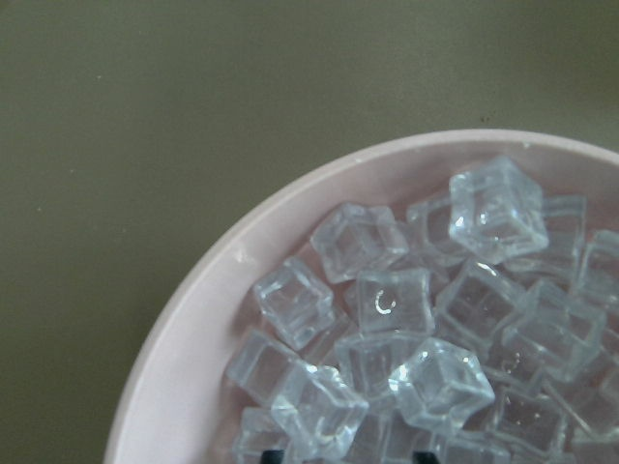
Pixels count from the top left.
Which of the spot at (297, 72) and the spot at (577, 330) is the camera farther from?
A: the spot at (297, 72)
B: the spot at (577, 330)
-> A
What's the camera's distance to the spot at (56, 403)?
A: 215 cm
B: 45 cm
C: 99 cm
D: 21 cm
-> D
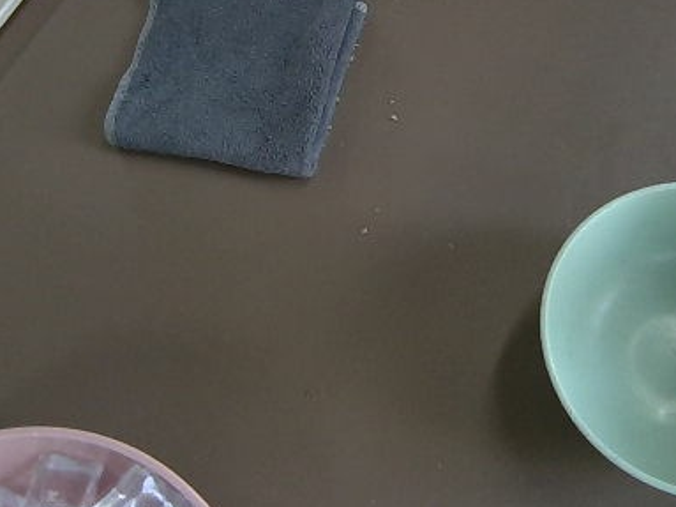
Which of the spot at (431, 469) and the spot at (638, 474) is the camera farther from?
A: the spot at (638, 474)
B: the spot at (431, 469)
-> B
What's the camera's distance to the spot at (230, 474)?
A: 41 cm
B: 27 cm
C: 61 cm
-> A
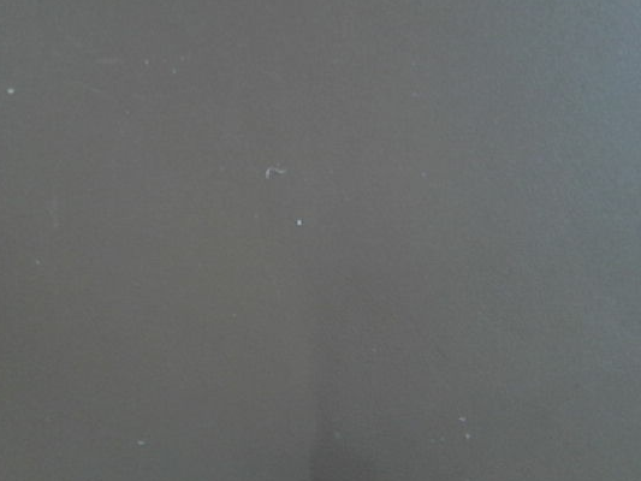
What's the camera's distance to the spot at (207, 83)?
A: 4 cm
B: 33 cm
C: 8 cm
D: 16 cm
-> D
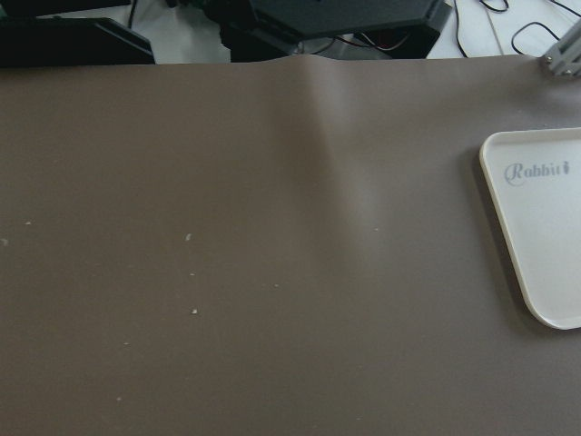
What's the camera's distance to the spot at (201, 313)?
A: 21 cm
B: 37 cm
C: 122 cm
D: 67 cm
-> B
